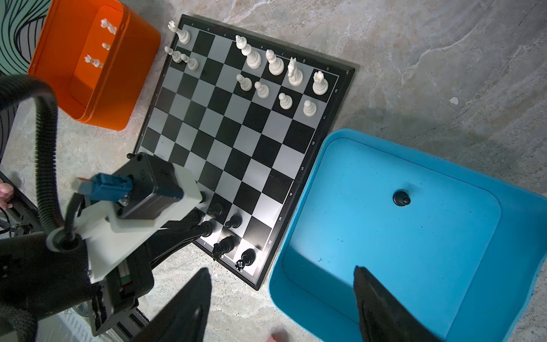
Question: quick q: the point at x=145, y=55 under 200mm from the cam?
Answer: no

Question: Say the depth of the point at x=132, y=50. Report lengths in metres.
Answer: 0.302m

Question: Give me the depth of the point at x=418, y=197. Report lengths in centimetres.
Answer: 21.1cm

